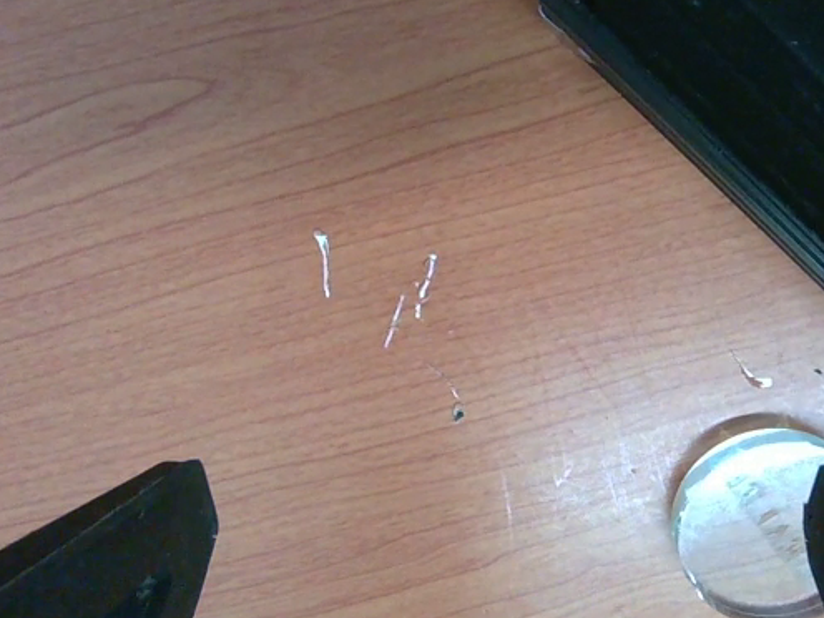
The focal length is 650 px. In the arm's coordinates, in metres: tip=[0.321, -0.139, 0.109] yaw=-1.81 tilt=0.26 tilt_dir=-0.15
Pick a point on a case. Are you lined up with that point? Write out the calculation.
Case: at (823, 27)
Going straight down, the gripper lands at: (518, 329)
Offset right in the image ≈ 0.079 m
Offset up in the image ≈ 0.083 m
Image right, in the arm's axes = (cos(yaw), sin(yaw)) = (cos(-1.81), sin(-1.81)) = (-0.237, -0.972)
Image up, in the arm's axes = (-sin(yaw), cos(yaw)) = (0.972, -0.237)
Move = offset right × image right + offset up × image up = 0.079 × (-0.237, -0.972) + 0.083 × (0.972, -0.237) = (0.062, -0.096) m
New position = tip + move = (0.321, -0.139) + (0.062, -0.096) = (0.383, -0.235) m
Distance to move = √(0.062² + (-0.096)²) = 0.114 m
Lined up (within 0.02 m)? 0.114 ≥ 0.02, so no
